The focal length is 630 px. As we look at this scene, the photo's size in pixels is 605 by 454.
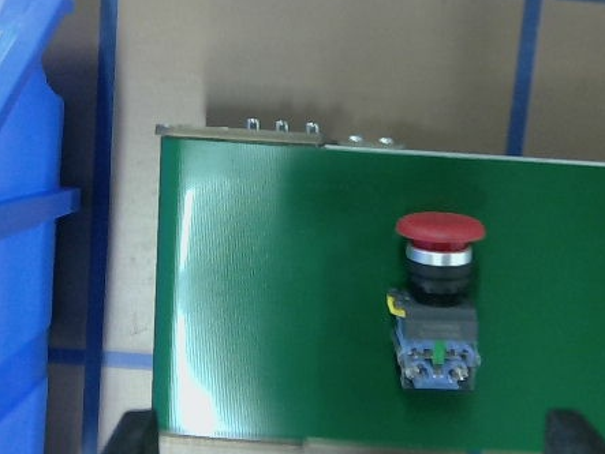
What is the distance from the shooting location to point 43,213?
12.53 inches

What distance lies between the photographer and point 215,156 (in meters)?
0.297

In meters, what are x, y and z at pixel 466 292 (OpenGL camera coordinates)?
(0.078, -0.031, -0.304)

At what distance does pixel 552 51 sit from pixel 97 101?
262 millimetres

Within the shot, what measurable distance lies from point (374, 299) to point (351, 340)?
0.92 inches

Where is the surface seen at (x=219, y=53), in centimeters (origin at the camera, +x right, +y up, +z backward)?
(-4.7, 9.9, -35.7)

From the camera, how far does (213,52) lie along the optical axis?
357 millimetres

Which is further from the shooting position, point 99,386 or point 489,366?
point 99,386

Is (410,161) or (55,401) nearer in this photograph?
(410,161)

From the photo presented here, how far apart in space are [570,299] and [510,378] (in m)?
0.049

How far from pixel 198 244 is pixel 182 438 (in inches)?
3.88

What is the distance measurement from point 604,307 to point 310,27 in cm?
21.3

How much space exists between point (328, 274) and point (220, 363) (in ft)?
0.226

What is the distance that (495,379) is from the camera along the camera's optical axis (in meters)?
0.315

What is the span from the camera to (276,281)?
30.8 centimetres

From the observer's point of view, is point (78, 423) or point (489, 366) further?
point (78, 423)

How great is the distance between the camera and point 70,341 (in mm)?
387

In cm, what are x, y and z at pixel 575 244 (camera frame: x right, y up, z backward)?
(13.1, -0.8, -30.3)

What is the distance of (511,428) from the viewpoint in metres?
0.318

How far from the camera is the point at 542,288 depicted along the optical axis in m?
0.307

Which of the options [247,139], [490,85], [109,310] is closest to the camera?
[247,139]

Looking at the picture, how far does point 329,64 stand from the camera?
0.358 m

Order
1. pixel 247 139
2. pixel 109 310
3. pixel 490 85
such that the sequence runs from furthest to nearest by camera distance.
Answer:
1. pixel 109 310
2. pixel 490 85
3. pixel 247 139
